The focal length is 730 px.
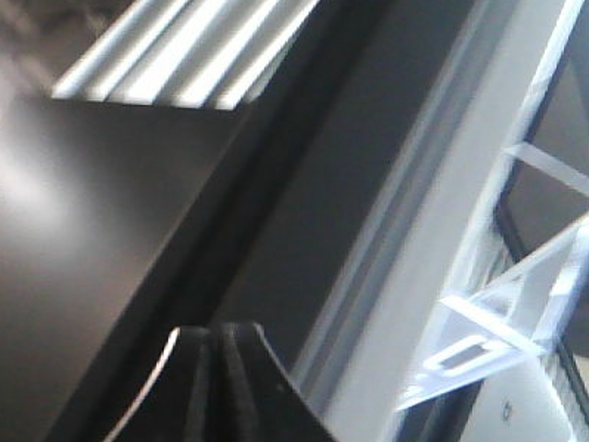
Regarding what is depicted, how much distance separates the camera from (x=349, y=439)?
37.6 centimetres

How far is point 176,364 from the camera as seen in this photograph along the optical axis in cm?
9.9

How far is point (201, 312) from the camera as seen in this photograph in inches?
11.62

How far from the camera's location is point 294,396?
0.304 ft
